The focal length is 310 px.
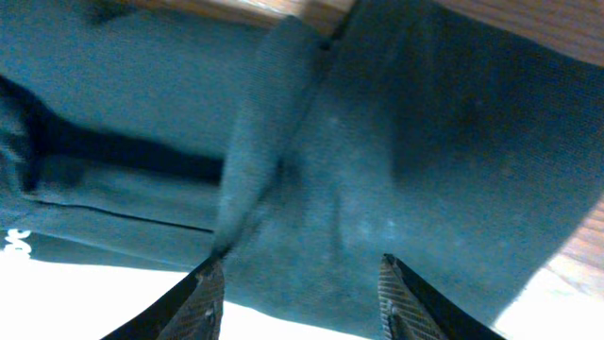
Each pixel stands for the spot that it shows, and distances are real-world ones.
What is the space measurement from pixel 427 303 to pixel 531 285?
6.43 inches

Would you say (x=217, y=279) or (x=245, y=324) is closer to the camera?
(x=217, y=279)

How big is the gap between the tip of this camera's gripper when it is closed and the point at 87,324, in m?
0.204

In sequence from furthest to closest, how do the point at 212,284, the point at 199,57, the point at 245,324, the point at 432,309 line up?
the point at 245,324 > the point at 199,57 > the point at 212,284 > the point at 432,309

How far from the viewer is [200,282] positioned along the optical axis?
0.074 metres

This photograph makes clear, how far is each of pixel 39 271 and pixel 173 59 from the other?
178mm

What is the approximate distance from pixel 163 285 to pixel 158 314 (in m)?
0.153

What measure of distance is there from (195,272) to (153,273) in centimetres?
13.4

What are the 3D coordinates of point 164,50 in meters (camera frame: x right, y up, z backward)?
(-0.054, 0.047, -0.121)

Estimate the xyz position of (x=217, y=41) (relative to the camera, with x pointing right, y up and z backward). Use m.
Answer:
(-0.033, 0.051, -0.122)

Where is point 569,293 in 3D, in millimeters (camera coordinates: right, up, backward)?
(160, -74, -179)

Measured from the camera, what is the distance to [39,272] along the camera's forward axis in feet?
0.645

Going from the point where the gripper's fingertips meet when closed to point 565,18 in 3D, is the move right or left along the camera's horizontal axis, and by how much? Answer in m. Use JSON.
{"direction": "right", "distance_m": 0.112}

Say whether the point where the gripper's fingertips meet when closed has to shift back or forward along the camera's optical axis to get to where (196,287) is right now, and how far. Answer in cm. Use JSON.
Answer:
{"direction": "back", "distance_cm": 2.3}

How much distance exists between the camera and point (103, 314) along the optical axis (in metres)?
0.208

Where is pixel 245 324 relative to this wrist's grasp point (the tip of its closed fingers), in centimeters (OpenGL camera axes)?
(-3.5, -6.9, -10.8)

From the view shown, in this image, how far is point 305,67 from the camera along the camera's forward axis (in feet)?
0.384

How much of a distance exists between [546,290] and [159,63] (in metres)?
0.240

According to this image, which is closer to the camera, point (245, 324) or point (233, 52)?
point (233, 52)

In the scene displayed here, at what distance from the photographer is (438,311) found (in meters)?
0.061

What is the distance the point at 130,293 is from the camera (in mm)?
199

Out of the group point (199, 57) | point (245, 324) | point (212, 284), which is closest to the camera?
point (212, 284)

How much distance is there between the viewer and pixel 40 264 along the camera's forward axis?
19.4 cm

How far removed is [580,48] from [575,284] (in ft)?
0.438

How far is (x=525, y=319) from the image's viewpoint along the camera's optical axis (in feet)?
0.620

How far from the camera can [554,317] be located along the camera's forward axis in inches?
7.36

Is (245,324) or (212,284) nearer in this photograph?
(212,284)
